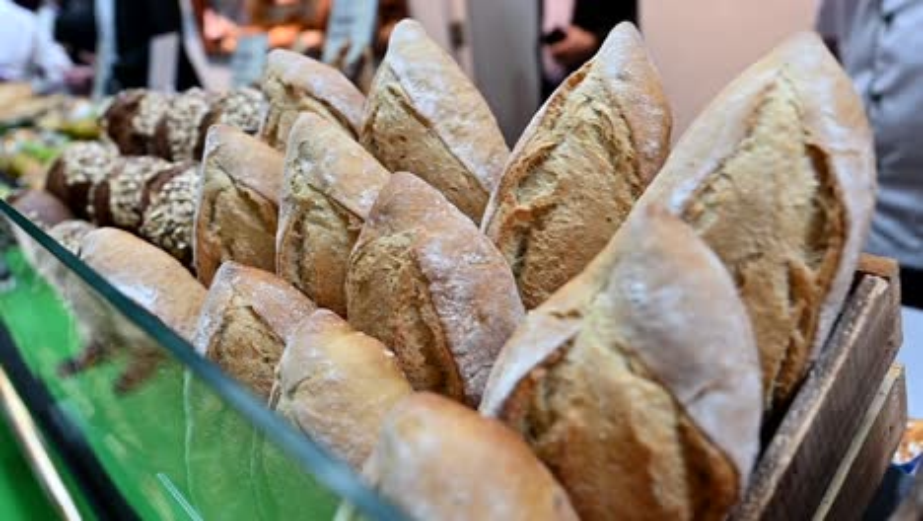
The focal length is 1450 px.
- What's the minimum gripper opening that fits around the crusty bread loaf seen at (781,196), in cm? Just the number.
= 9
